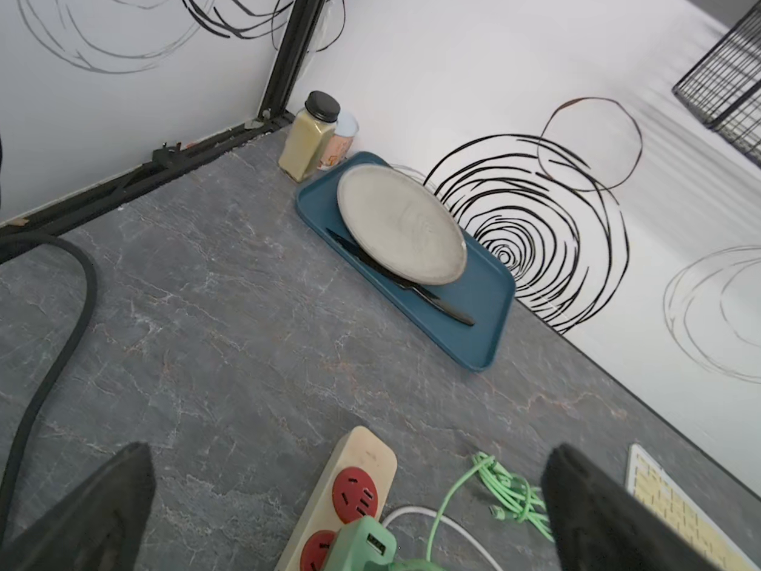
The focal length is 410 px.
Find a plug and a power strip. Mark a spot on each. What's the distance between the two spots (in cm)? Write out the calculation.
Plug: pixel (364, 547), depth ≈ 23.6 cm
Power strip: pixel (360, 451), depth ≈ 32.3 cm
Difference across the image ≈ 0.7 cm
Depth difference = 32.3 - 23.6 = 8.7 cm
Distance = √(difference across the image² + depth difference²) = √(0.7² + 8.7²) = 8.7 cm
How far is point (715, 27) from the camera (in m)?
0.429
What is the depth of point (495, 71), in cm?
54.5
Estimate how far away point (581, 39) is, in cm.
48.7
